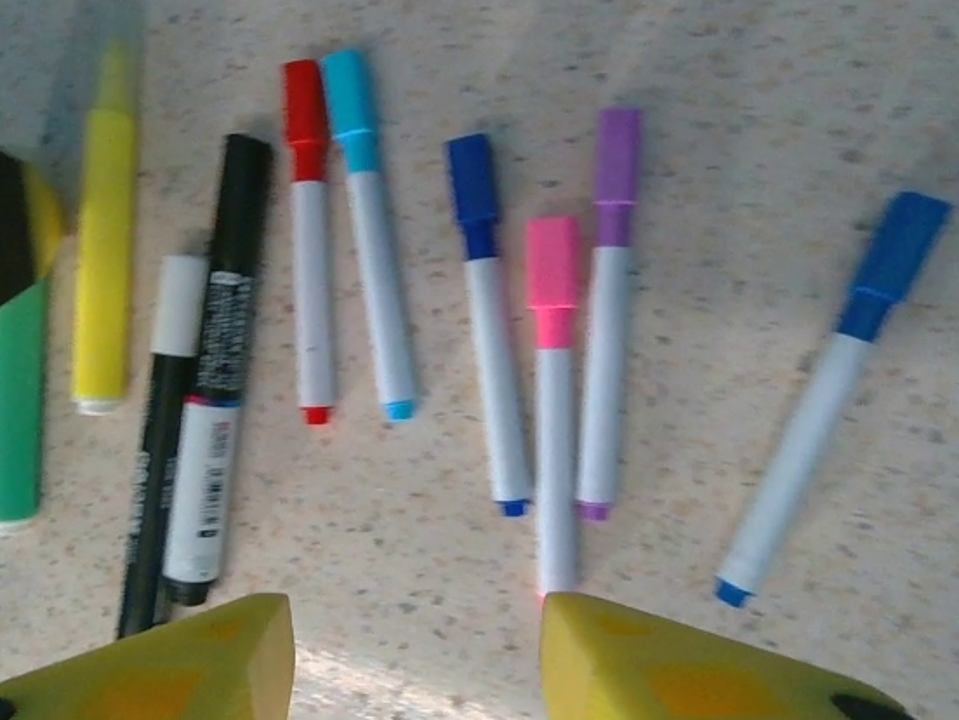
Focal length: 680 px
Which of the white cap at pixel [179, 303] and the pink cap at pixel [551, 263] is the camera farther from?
the white cap
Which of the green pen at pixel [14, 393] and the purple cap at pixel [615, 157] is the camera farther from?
the green pen
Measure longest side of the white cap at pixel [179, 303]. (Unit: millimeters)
31 mm
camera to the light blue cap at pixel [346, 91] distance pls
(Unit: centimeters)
19.4 cm
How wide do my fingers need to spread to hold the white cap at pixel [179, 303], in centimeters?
1.4 cm
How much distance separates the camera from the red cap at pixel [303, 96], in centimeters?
19.8 cm
